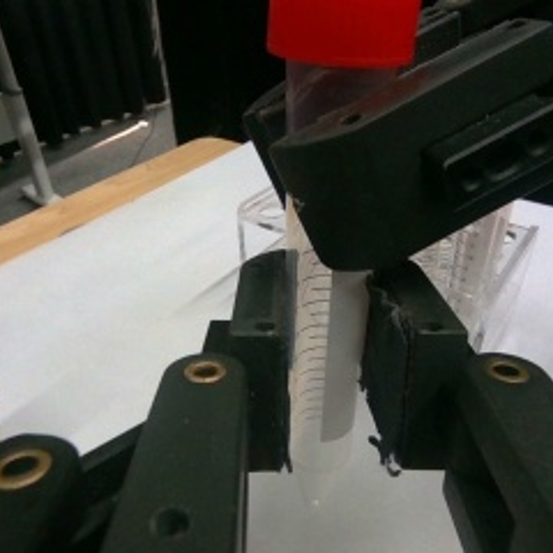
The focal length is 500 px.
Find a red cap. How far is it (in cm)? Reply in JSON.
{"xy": [337, 33], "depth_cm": 6.7}
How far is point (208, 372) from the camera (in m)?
0.07
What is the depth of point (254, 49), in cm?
131.8
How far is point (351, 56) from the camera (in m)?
0.07
